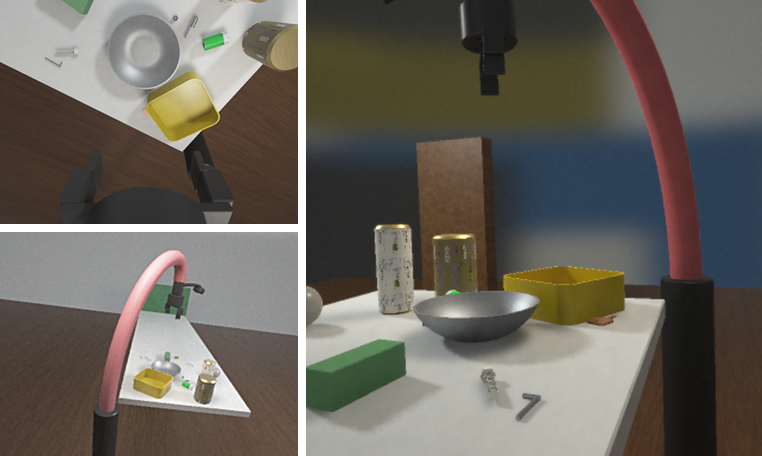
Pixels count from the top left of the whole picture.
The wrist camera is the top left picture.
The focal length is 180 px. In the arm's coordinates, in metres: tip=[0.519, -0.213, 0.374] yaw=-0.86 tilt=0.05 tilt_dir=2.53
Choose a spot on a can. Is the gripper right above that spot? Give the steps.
Can: pixel (273, 44)
Where the gripper would land: (153, 65)
Error right in the picture ≈ 0.194 m
Error up in the picture ≈ 0.065 m
Picture right, in the arm's axes = (cos(yaw), sin(yaw)) = (cos(-0.86), sin(-0.86)) = (0.652, -0.758)
Picture up, in the arm's axes = (-sin(yaw), cos(yaw)) = (0.758, 0.652)
Move = error right × picture right + error up × picture up = 0.194 × (0.652, -0.758) + 0.065 × (0.758, 0.652) = (0.176, -0.105) m
New position = tip + move = (0.519, -0.213) + (0.176, -0.105) = (0.695, -0.318) m
Distance to move = √(0.176² + (-0.105)²) = 0.205 m
Lined up (within 0.02 m)? 0.205 ≥ 0.02, so no
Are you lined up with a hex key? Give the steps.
Hex key: pixel (54, 62)
Where the gripper would land: (153, 65)
Error right in the picture ≈ -0.238 m
Error up in the picture ≈ 0.001 m
Picture right, in the arm's axes = (cos(yaw), sin(yaw)) = (cos(-0.86), sin(-0.86)) = (0.652, -0.758)
Picture up, in the arm's axes = (-sin(yaw), cos(yaw)) = (0.758, 0.652)
Move = error right × picture right + error up × picture up = -0.238 × (0.652, -0.758) + 0.001 × (0.758, 0.652) = (-0.154, 0.181) m
New position = tip + move = (0.519, -0.213) + (-0.154, 0.181) = (0.365, -0.032) m
Distance to move = √((-0.154)² + 0.181²) = 0.238 m
Lined up (within 0.02 m)? 0.238 ≥ 0.02, so no
